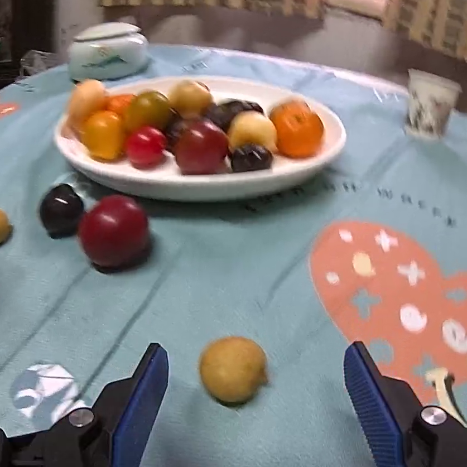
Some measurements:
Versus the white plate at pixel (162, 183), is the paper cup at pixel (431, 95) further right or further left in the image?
right
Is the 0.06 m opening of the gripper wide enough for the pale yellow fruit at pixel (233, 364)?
yes
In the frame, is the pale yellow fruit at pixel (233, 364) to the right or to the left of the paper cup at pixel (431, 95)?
left
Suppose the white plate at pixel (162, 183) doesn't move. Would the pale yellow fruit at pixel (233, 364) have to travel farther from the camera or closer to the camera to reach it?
farther
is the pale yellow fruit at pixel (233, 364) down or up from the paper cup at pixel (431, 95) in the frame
down
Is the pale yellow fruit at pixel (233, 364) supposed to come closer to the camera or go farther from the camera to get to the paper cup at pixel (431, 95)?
farther
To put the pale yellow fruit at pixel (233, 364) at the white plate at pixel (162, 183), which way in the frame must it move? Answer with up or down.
up
